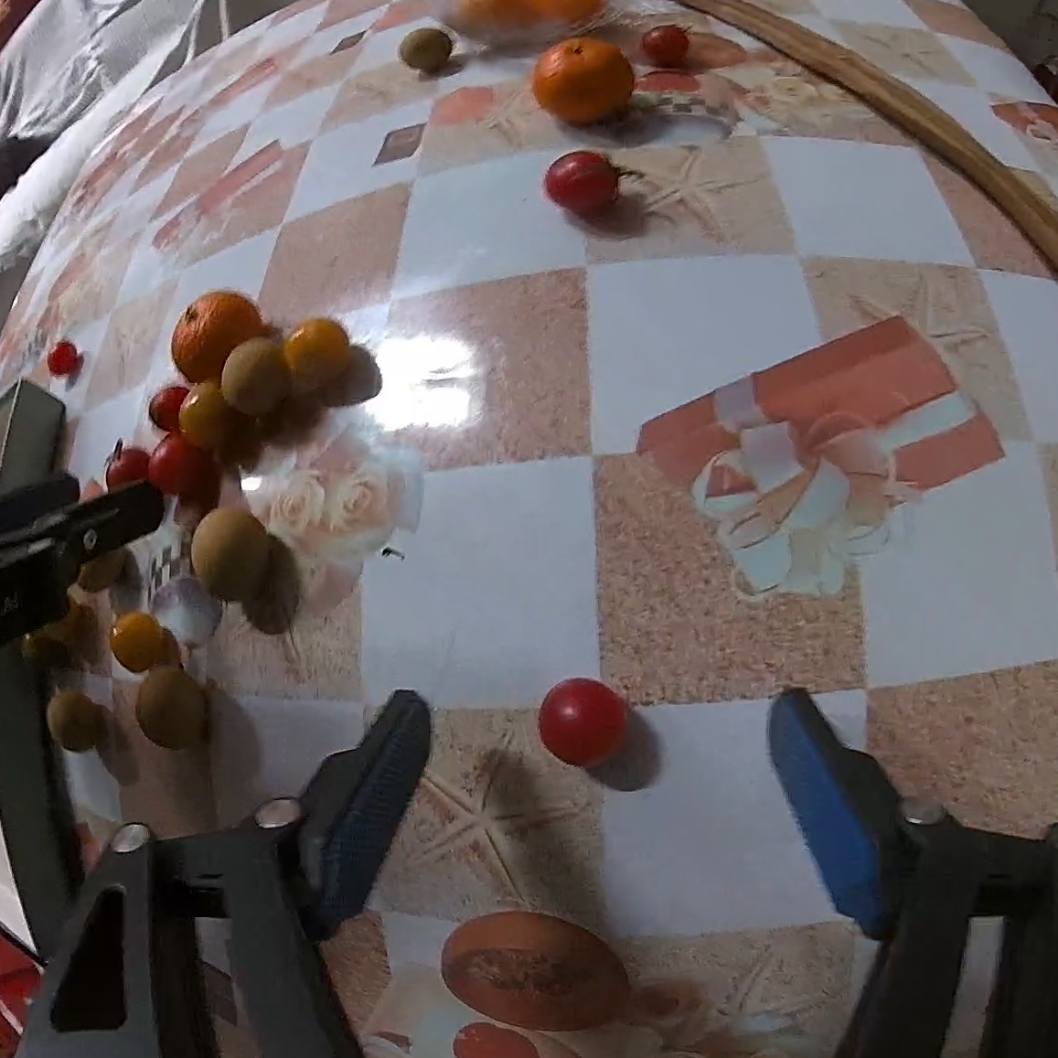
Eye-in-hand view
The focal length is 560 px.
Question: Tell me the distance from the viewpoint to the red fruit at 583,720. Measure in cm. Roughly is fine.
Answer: approx. 12 cm

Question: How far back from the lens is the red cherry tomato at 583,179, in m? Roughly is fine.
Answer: approx. 0.14 m

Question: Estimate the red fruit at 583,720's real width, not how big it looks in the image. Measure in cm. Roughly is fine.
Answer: approx. 2 cm

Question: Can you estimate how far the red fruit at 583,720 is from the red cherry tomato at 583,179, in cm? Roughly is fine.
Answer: approx. 15 cm

